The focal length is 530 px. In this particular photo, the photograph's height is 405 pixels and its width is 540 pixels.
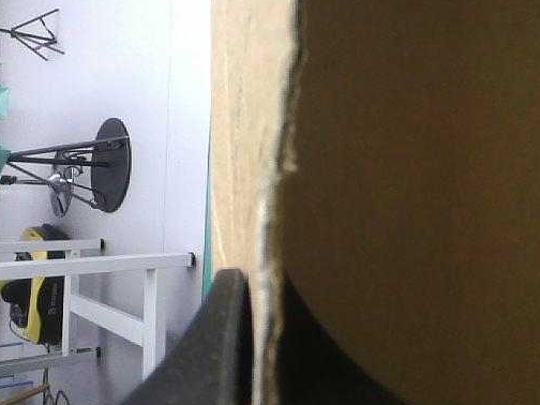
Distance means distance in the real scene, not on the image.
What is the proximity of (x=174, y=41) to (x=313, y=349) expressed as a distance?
1.955m

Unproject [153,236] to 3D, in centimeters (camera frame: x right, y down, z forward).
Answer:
(-42.8, 12.4, 194.9)

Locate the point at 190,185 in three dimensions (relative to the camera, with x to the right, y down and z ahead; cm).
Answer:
(-27.0, -5.6, 177.7)

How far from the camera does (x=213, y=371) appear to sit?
78 millimetres

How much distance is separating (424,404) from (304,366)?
0.135m

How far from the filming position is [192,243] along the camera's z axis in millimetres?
1759

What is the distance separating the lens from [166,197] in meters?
1.894

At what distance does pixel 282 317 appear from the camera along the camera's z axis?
0.092m

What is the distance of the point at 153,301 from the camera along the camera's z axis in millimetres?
1592

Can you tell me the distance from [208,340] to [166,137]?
1.880 m

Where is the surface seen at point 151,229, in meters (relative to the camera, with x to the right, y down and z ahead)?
(-0.440, 0.102, 1.965)

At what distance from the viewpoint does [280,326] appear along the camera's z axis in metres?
0.090

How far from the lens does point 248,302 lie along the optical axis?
0.101 m

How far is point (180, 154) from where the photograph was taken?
1831 millimetres

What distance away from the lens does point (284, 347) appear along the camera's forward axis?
0.277 ft
